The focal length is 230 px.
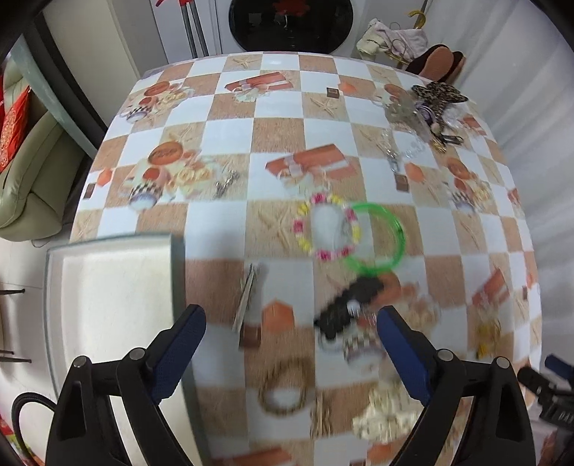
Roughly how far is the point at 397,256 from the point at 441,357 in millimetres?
193

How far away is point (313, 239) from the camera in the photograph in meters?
0.244

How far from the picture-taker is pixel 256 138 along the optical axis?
288 millimetres

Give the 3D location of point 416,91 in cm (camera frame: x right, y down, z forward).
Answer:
(24.7, -27.7, 32.4)

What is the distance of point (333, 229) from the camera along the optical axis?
0.248 metres

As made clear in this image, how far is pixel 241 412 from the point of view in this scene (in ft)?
0.588

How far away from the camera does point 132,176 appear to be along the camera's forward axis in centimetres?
26.8

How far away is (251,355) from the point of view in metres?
0.202

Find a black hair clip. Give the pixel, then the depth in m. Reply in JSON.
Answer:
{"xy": [343, 307], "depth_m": 0.220}

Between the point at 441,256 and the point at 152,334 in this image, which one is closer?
the point at 152,334

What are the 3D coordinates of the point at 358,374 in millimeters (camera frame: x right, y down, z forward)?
(75, 146, 196)

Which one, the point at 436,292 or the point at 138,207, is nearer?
the point at 436,292

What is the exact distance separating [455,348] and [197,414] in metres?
0.316

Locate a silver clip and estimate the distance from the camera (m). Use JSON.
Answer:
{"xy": [246, 295], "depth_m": 0.223}

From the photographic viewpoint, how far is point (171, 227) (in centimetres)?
24.4

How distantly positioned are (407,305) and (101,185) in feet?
1.481

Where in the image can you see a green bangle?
[394, 228]

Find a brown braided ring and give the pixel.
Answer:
[283, 389]

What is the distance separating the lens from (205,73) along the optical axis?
0.341 meters

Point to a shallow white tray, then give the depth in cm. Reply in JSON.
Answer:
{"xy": [113, 298], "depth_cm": 20.7}

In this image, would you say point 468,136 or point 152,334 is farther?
point 468,136

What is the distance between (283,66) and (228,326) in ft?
1.413

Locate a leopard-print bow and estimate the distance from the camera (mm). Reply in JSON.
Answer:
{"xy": [442, 94], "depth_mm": 305}
